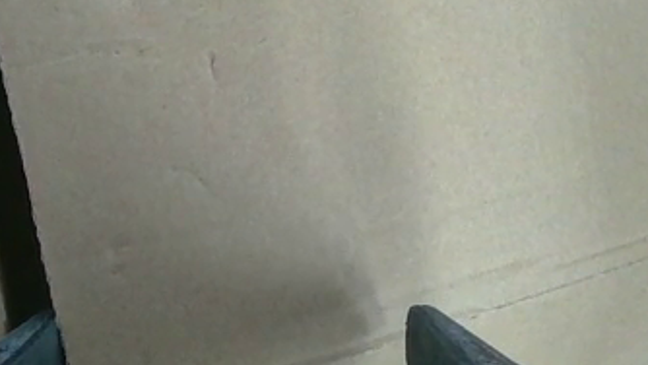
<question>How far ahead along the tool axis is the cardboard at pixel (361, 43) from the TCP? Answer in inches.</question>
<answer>1.7</answer>
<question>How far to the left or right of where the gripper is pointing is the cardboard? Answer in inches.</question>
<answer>1.0 to the right</answer>
